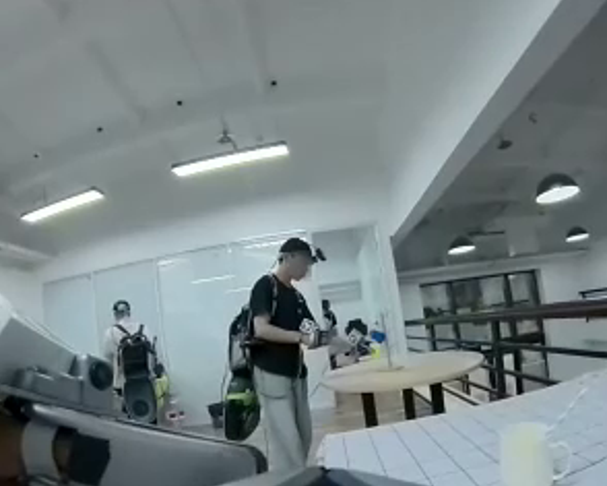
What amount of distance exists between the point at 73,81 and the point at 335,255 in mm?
3679

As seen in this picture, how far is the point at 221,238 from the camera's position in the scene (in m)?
4.18

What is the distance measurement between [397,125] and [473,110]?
165.5 centimetres

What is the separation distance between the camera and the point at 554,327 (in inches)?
234.69

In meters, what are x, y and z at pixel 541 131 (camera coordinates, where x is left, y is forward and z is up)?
(-3.243, 3.732, 1.723)

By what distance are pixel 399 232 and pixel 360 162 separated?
113.9 cm

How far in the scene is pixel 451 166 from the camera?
91.83 inches

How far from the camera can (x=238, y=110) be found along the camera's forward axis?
3575 millimetres

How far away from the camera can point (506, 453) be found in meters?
0.34

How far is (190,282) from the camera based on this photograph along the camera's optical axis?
13.453ft

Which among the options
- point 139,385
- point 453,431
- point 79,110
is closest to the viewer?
point 453,431

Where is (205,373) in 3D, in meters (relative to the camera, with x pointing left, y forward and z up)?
(1.320, 3.773, -1.660)

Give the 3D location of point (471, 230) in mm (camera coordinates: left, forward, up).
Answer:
(-3073, 5380, 328)

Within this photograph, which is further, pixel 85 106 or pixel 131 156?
pixel 131 156

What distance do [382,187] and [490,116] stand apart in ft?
8.20

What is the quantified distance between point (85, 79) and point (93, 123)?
0.67 metres

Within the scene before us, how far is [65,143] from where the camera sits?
137.42 inches

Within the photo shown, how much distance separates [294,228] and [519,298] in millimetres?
4726

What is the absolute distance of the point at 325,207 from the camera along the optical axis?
13.700 feet

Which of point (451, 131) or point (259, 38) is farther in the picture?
point (259, 38)

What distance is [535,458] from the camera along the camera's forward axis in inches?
11.86

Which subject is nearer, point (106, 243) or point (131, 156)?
point (131, 156)

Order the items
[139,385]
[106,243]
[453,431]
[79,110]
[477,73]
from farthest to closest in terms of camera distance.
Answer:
1. [106,243]
2. [79,110]
3. [139,385]
4. [477,73]
5. [453,431]
